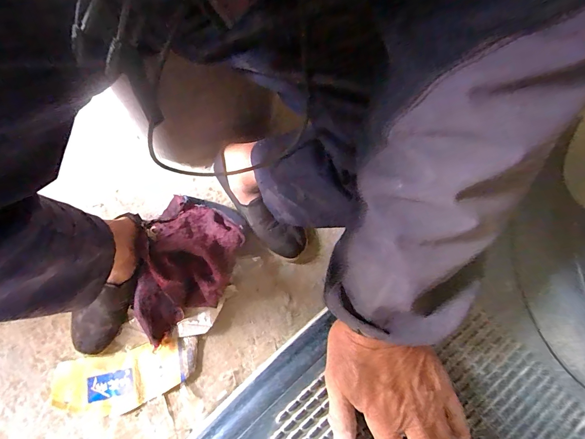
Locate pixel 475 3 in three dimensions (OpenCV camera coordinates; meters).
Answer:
(0.078, -0.094, 0.153)

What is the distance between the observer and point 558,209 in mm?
319

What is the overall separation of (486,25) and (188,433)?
64.0 cm

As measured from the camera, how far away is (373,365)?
0.878 ft

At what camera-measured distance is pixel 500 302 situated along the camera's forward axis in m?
0.329

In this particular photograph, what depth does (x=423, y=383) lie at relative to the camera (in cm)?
26.5

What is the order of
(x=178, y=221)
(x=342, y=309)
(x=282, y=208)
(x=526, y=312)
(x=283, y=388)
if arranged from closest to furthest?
(x=342, y=309), (x=283, y=388), (x=526, y=312), (x=282, y=208), (x=178, y=221)

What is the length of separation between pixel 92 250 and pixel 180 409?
321 millimetres

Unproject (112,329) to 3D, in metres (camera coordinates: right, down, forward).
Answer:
(-0.323, 0.197, 0.559)

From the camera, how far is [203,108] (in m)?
0.528

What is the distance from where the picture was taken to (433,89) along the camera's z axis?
168 mm

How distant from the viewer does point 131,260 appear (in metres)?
0.550

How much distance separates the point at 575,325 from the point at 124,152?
71.6cm

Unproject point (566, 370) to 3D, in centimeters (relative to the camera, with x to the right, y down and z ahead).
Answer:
(23.8, 13.3, 31.8)

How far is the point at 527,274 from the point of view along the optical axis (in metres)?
0.324

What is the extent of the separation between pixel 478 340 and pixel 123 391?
54.1cm

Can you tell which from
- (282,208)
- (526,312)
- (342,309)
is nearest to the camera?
(342,309)

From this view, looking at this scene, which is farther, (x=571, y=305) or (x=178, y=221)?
(x=178, y=221)

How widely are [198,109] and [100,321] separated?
1.312 ft

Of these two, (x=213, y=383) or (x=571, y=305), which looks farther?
(x=213, y=383)

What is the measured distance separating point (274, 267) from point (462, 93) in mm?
497

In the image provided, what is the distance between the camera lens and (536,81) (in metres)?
0.153
